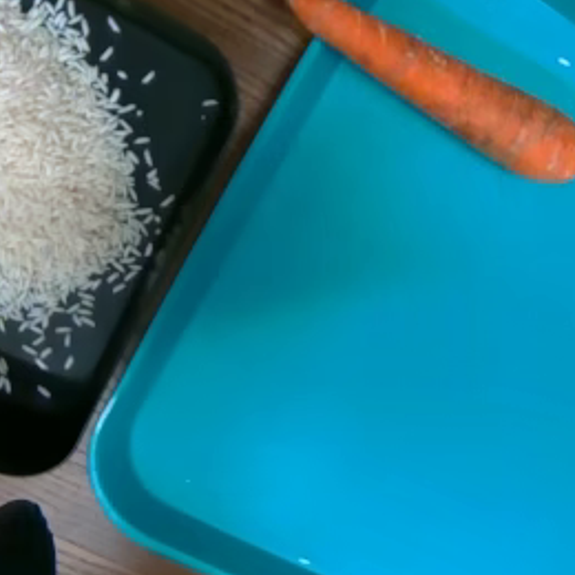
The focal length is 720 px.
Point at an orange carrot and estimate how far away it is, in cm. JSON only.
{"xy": [520, 131], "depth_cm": 27.0}
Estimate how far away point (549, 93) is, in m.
0.29
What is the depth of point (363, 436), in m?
0.33
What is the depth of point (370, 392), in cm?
32.5
